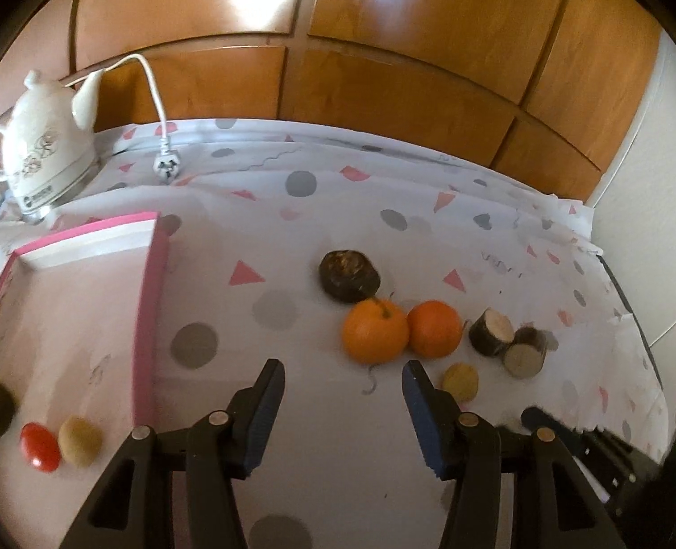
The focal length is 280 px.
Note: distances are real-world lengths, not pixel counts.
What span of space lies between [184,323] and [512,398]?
241 millimetres

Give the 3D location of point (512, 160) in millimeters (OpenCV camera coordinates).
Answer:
(339, -230, 425)

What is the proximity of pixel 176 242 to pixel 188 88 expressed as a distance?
0.913 feet

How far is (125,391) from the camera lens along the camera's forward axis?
110mm

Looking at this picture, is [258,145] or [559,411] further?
[258,145]

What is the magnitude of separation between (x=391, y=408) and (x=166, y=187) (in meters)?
0.261

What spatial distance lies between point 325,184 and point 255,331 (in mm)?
169

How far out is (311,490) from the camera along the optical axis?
4.13 inches

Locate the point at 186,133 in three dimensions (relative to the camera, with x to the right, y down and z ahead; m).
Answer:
(-0.208, -0.199, 0.301)

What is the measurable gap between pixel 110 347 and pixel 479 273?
1.054 ft

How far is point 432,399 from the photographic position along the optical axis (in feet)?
0.275

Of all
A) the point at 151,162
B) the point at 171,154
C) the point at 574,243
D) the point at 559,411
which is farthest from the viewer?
the point at 574,243

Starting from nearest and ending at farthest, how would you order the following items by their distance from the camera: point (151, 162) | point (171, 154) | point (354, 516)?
point (354, 516) < point (171, 154) < point (151, 162)

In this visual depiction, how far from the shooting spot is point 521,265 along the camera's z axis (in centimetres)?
28.9

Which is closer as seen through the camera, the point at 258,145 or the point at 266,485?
the point at 266,485

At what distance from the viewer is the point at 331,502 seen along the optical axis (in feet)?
0.335

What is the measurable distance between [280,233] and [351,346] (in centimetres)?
11.6

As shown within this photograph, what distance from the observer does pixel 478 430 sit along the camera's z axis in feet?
0.212

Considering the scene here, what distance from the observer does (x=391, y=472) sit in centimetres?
11.9

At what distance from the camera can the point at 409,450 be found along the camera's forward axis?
12.9 cm

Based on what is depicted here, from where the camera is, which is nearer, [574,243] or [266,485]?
[266,485]

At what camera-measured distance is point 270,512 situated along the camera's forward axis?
9.2 centimetres

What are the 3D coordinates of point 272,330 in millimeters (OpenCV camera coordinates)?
(-40, 35, 164)
